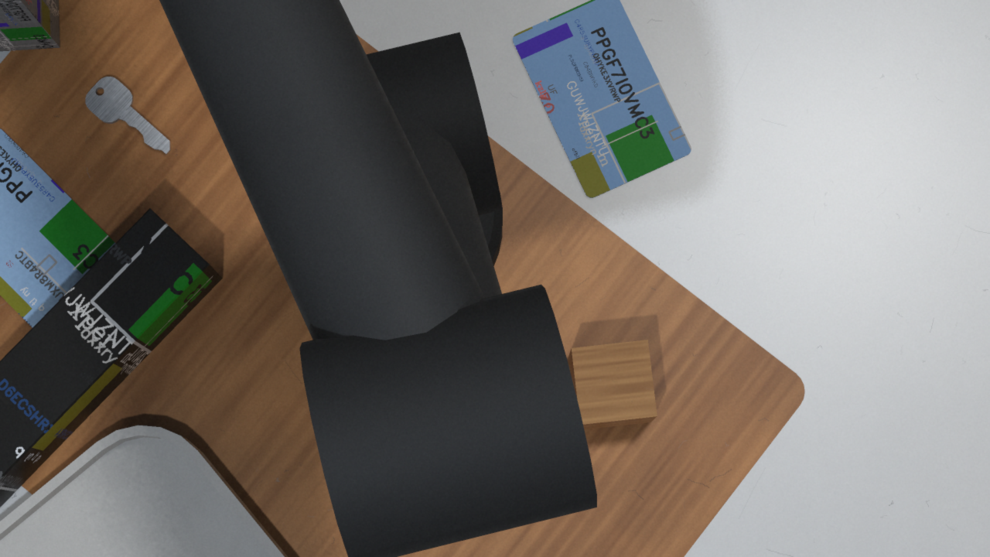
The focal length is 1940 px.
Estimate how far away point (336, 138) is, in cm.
58.3
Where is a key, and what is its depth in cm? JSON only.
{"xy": [122, 110], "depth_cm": 89.9}
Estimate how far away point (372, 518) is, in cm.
54.9
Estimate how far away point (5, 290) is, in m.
0.89
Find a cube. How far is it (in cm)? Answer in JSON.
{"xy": [613, 384], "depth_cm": 84.9}
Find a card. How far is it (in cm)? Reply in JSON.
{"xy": [602, 95], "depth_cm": 90.3}
